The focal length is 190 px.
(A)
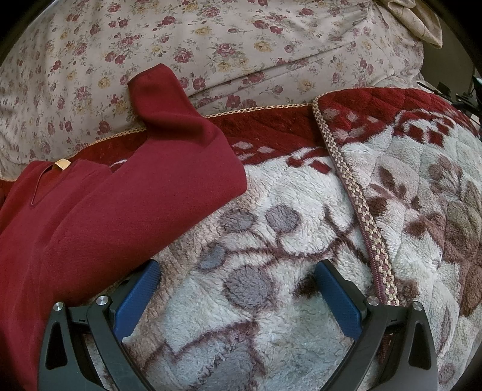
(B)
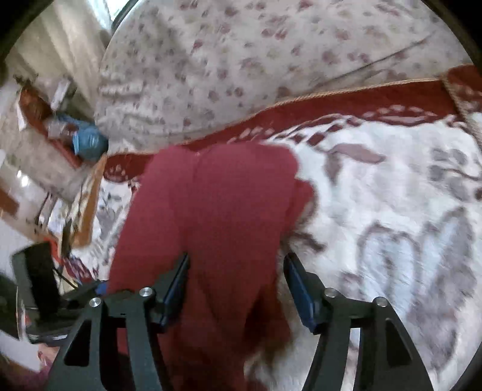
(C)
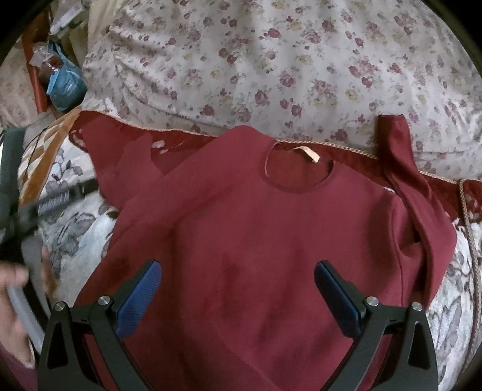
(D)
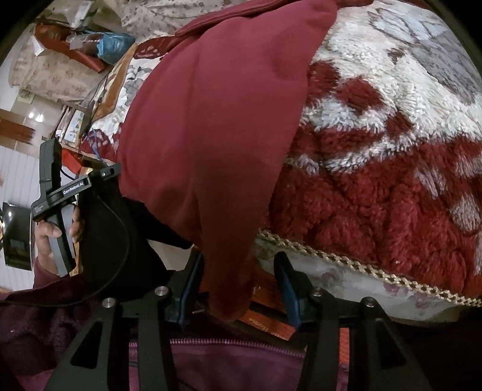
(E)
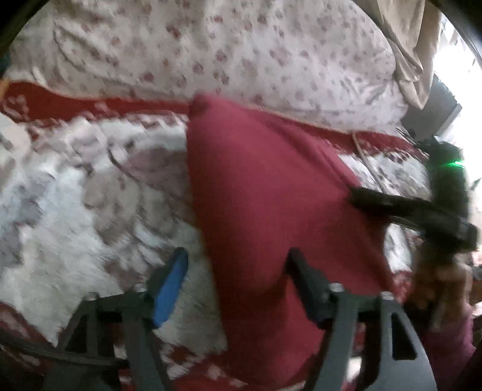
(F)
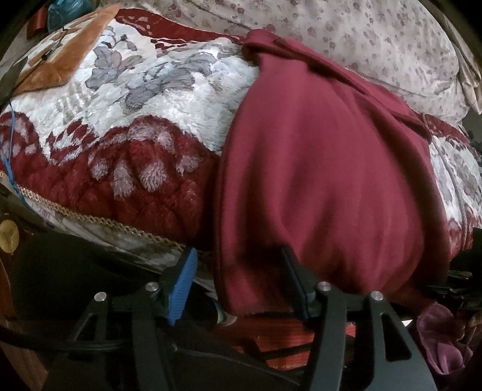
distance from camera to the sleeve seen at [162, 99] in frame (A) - 210 mm
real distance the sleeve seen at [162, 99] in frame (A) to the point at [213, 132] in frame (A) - 100 mm
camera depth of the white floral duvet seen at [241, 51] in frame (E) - 325 mm
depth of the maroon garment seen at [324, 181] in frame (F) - 127 mm
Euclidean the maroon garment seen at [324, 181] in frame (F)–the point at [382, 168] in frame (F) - 89 mm
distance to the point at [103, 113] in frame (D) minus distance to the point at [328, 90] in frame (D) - 342 mm
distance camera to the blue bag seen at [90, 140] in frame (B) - 788 mm
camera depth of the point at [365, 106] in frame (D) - 67 mm
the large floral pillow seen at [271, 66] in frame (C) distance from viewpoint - 262 mm
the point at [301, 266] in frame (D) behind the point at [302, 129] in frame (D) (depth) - 25 mm
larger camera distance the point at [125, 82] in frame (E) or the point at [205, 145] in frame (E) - the point at [125, 82] in frame (E)
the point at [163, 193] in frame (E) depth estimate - 178 mm
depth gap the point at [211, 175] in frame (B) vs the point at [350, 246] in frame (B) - 29 mm
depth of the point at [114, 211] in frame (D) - 290 mm
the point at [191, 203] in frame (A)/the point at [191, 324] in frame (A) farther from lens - the point at [191, 203] in frame (A)
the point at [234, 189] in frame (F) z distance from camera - 120 mm
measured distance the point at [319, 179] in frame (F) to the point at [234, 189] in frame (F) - 63 mm
